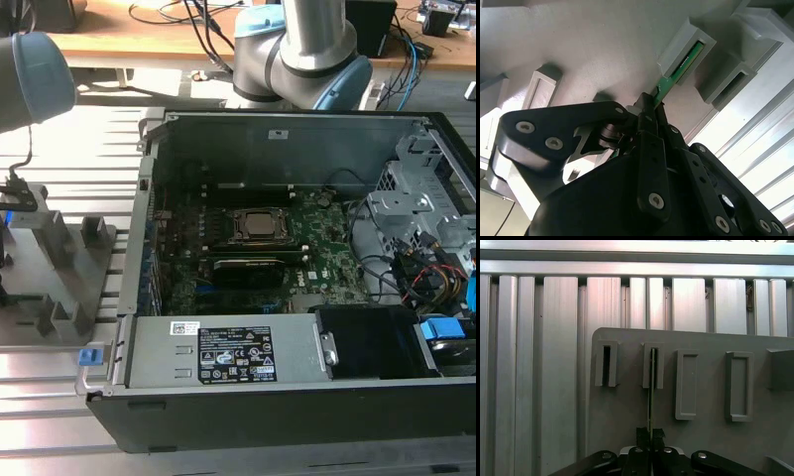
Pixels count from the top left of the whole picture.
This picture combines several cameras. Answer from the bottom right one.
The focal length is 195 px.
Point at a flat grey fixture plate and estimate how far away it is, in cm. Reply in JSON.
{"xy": [622, 412], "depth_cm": 16.8}
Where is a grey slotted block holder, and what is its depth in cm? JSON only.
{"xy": [660, 368], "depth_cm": 14.7}
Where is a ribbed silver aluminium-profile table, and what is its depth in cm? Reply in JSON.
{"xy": [558, 337], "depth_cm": 17.7}
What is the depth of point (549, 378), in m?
0.175
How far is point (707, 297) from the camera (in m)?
0.186
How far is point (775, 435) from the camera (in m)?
0.172
